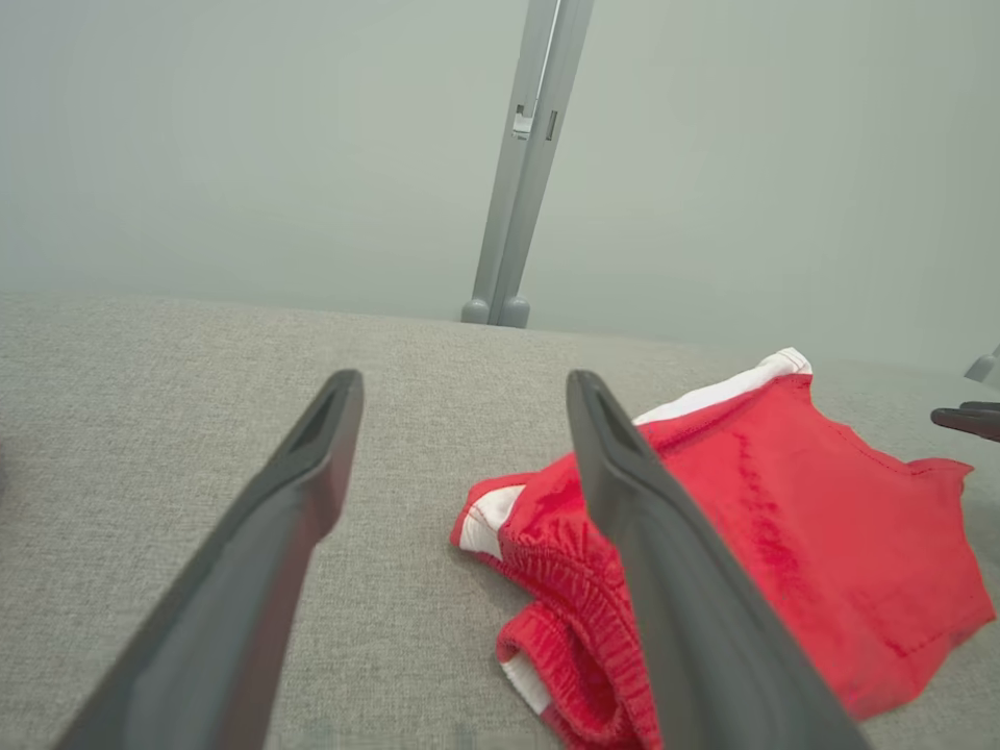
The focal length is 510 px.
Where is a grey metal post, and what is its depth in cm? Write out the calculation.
Position in the image: (514, 154)
Opposite edges: (499, 155), (551, 166)
Apparent size = sqrt((551 - 499)**2 + (166 - 155)**2) = 53 px
Real size ~ 7.0 cm
Depth = focal length * real size / apparent size = 510 * 7.0 / 53 = 67.4 cm
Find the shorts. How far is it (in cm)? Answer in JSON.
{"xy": [824, 543], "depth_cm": 23.5}
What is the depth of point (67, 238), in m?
0.625
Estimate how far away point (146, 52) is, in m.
0.528
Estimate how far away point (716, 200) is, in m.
0.707
